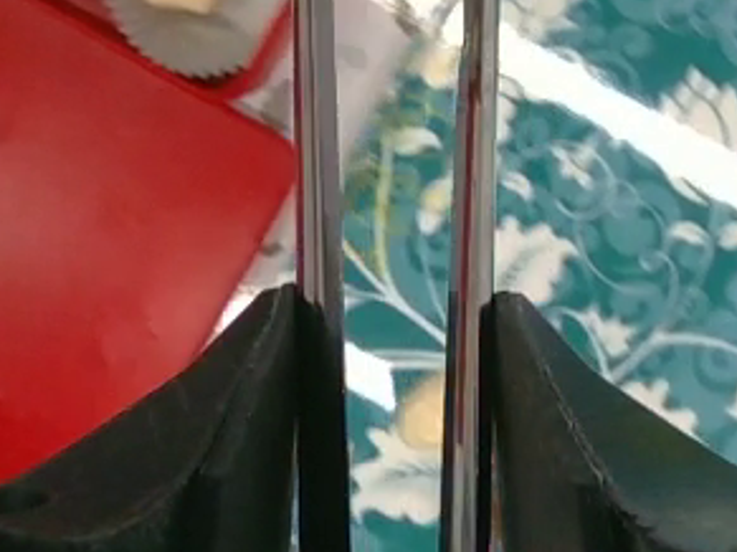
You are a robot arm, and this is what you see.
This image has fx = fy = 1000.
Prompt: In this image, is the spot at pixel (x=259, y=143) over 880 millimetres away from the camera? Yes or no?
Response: no

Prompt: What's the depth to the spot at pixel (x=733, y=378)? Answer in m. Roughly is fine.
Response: 0.39 metres

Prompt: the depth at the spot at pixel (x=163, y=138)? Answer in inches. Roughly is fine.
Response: 15 inches

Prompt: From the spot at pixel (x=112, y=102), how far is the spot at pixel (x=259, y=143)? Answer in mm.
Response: 57 millimetres

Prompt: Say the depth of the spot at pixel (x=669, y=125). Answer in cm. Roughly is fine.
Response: 37 centimetres

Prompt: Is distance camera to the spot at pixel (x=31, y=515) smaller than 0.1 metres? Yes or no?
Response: yes

